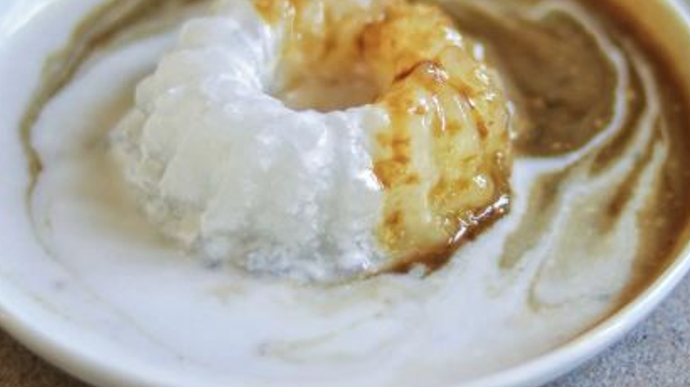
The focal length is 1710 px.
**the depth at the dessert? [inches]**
13.8 in

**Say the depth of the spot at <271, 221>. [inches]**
13.8 in

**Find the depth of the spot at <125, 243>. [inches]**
13.9 in

